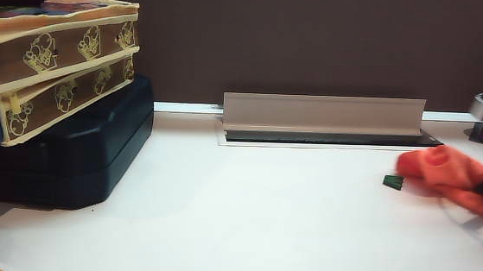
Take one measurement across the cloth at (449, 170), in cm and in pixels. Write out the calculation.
True span: about 5.4 cm
Edges: (438, 192), (459, 152)
Span in pixels = sqrt((459 - 438)^2 + (192 - 152)^2) = 45 px
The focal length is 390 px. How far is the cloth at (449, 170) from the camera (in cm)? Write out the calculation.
Distance from the camera = focal length * true span / span in pixels = 390 * 5.4 / 45 = 46.8 cm
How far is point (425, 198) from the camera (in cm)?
50.2
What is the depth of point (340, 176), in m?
0.543
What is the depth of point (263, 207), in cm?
45.9
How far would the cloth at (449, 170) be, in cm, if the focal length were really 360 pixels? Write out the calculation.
Distance from the camera = focal length * true span / span in pixels = 360 * 5.4 / 45 = 43.2 cm
